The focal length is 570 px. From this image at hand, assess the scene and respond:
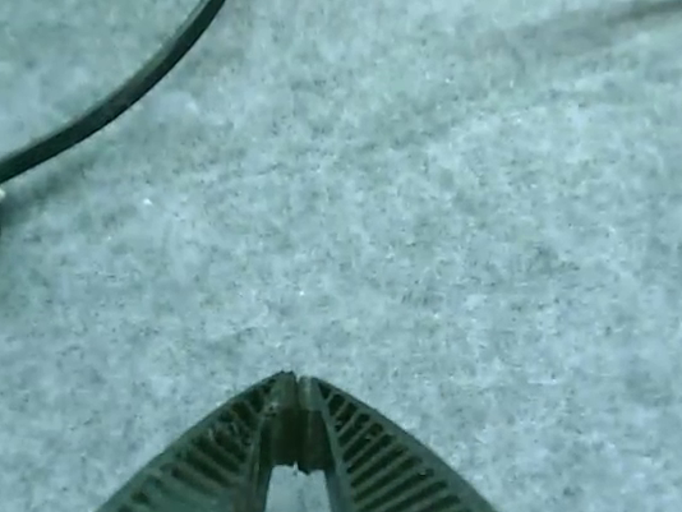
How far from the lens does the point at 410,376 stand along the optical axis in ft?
0.459

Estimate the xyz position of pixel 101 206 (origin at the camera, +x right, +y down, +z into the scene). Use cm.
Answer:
(-6.4, -1.3, 15.6)

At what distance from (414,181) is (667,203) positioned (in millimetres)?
63

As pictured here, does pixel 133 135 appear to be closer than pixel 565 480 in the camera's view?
No

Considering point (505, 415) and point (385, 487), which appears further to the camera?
point (505, 415)

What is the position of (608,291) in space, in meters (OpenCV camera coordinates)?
(0.066, 0.009, 0.140)

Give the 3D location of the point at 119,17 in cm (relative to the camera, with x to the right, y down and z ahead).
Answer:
(-6.5, -7.0, 17.4)

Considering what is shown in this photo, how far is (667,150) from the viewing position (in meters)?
0.148

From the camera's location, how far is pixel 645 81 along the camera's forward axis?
0.153 meters

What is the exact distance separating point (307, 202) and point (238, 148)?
0.025m

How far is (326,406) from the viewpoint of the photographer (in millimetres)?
109

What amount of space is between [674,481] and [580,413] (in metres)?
0.025

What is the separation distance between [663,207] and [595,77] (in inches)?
1.54

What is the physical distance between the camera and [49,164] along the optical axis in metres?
0.160

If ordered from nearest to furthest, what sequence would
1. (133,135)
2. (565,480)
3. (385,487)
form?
(385,487) < (565,480) < (133,135)

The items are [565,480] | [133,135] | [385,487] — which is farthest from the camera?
[133,135]

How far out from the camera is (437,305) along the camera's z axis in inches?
5.65

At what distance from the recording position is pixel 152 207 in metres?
0.155

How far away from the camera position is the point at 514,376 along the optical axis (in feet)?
0.452

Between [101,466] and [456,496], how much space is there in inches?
3.68

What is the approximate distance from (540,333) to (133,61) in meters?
0.134

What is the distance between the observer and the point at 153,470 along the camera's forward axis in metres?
0.091
